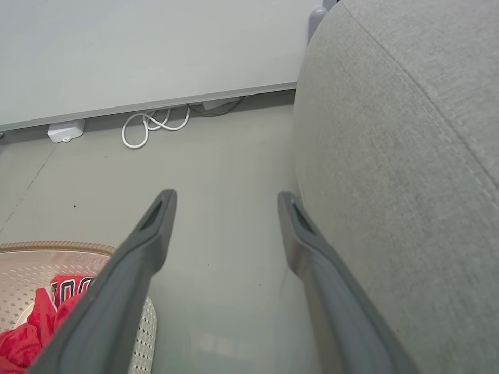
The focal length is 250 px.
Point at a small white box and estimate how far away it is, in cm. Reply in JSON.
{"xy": [65, 131], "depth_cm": 74.4}
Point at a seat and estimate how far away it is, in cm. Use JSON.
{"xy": [418, 155], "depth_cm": 13.6}
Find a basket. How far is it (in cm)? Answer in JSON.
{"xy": [27, 245], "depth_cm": 33.1}
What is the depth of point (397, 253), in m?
0.136
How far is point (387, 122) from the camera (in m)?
0.162
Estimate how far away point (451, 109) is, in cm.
13.1
